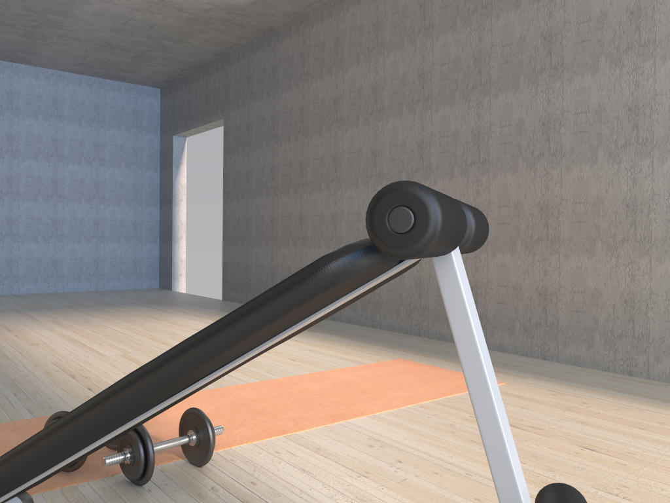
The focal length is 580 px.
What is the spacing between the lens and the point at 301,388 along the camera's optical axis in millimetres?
2690

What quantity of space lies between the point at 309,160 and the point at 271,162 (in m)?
0.64

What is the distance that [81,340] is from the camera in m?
3.87

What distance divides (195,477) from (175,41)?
5438mm

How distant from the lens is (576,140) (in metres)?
3.25

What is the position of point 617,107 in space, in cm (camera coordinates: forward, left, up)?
(307, -149, 76)

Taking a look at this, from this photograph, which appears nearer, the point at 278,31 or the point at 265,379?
the point at 265,379

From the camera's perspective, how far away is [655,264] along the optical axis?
9.58 ft

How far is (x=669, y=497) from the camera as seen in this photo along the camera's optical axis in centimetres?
158

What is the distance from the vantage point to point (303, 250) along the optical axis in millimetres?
5336

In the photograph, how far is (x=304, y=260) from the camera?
5.33m

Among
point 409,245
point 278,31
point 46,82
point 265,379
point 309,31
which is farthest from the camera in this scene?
point 46,82

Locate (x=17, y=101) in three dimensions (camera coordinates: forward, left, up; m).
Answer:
(6.97, 3.81, 1.80)

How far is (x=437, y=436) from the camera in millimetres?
2048

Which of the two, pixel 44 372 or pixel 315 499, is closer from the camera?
pixel 315 499

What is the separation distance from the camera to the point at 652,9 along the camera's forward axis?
2933 mm

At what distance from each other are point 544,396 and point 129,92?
6.95 m

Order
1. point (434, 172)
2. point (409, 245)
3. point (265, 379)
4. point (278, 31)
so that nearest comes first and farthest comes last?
point (409, 245), point (265, 379), point (434, 172), point (278, 31)

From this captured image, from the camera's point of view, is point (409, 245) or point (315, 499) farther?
point (315, 499)

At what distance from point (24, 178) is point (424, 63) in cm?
528

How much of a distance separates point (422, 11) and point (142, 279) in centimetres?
542

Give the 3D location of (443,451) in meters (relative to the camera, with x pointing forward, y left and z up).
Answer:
(1.90, -0.36, -0.66)

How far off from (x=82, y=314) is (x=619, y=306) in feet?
14.2
